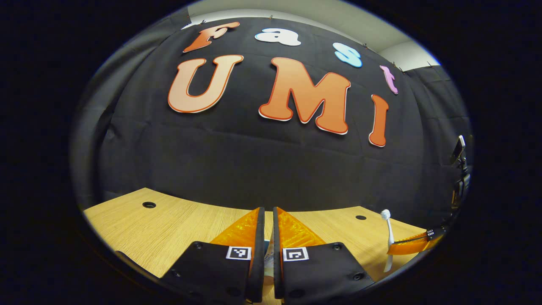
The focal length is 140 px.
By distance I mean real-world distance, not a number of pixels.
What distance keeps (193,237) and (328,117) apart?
0.698 m

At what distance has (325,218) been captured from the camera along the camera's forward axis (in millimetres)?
515

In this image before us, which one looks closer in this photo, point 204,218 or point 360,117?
point 204,218

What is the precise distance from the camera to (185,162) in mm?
472

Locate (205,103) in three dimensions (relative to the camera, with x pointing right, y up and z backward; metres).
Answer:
(-0.262, 0.233, -0.457)

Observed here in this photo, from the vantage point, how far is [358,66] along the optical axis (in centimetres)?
52.0

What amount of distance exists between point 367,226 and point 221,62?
1.060 meters

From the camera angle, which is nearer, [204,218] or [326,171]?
[204,218]

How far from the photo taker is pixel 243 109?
484 mm

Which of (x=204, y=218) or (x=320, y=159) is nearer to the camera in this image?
(x=204, y=218)

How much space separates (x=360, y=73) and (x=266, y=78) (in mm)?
589

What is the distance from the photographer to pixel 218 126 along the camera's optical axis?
47.9cm

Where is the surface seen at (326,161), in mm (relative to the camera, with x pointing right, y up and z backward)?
(235, -33, -544)

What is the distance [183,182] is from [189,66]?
2.026ft

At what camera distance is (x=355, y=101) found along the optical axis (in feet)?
1.782

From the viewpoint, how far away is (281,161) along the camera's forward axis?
1.726ft

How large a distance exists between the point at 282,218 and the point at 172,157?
1.822 feet

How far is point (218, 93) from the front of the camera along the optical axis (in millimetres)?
460

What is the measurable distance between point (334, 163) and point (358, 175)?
177 millimetres

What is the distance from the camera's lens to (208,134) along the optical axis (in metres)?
0.477

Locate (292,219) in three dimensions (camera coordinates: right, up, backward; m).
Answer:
(0.019, -0.065, -0.107)
